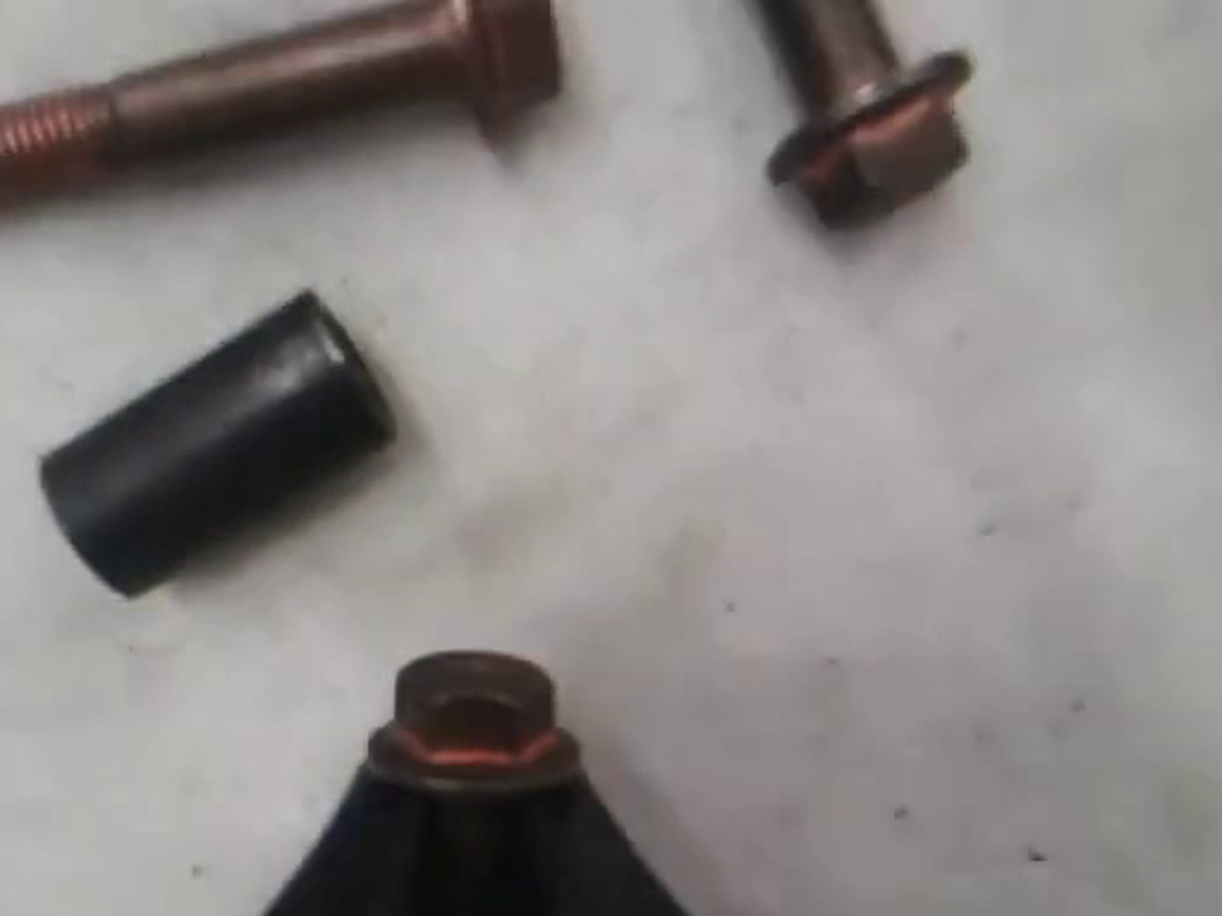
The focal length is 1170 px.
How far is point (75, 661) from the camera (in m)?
0.143
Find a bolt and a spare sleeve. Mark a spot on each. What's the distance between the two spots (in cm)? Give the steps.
Bolt: pixel (477, 713), depth ≈ 10.6 cm
Spare sleeve: pixel (216, 443), depth ≈ 12.7 cm
Offset across the image ≈ 3.8 cm
Depth offset = 12.7 − 10.6 = 2.1 cm
Total distance = √(offset across the image² + depth offset²) = √(3.8² + 2.1²) = 4.3 cm
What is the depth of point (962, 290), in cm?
13.7
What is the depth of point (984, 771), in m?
0.142
